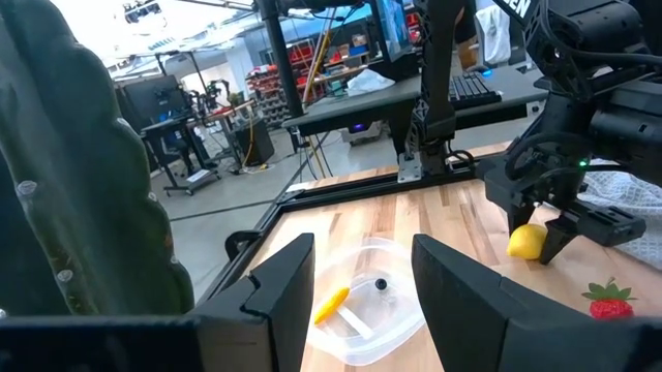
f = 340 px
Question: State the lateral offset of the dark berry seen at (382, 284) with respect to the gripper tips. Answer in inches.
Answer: 2.1 inches to the right

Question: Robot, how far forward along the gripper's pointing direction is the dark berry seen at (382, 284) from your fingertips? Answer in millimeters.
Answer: approximately 283 millimeters

